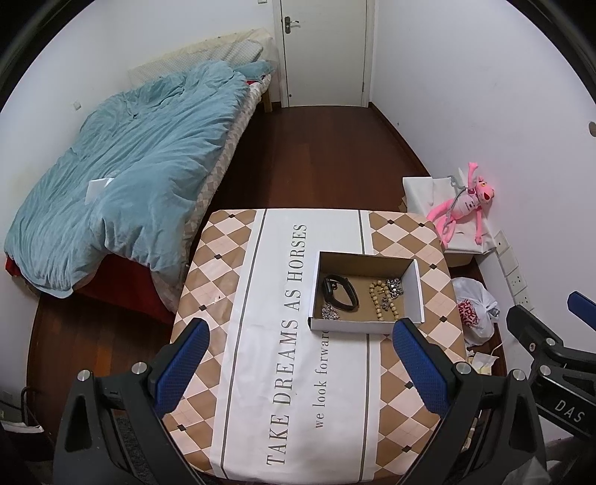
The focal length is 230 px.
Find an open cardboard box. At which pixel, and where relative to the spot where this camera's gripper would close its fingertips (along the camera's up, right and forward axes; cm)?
[367, 328], offset (-8.6, 11.0, 21.3)

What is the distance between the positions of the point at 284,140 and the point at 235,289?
60.43 inches

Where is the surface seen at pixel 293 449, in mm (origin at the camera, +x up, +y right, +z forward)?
(-309, -9, 264)

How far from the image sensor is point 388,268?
1.328 ft

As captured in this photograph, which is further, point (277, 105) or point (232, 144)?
point (277, 105)

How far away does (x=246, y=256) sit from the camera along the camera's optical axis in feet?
1.567

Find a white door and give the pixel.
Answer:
(324, 52)

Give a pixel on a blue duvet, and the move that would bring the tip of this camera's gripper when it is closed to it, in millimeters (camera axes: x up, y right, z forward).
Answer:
(130, 175), offset (222, -408, 288)

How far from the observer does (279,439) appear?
0.274m

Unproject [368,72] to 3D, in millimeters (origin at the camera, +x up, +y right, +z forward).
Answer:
(1835, 699, 1705)

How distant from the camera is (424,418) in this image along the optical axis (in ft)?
0.890

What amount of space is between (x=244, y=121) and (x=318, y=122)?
105.0 centimetres

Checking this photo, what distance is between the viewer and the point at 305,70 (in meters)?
1.725

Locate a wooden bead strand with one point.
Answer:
(384, 302)

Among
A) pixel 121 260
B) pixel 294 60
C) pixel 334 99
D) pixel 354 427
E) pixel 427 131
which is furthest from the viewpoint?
pixel 334 99

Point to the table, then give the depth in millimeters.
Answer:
(230, 392), 321 millimeters

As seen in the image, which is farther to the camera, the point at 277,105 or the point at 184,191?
the point at 277,105

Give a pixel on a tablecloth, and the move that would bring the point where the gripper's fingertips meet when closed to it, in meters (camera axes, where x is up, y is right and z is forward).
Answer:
[260,336], offset (-0.111, -0.068, 0.250)

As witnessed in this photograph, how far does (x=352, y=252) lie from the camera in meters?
0.474

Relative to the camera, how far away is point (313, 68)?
1.710 metres

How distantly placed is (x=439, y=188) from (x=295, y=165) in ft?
2.946

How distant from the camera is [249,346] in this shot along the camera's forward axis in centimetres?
37.0

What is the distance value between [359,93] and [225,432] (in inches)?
105.71
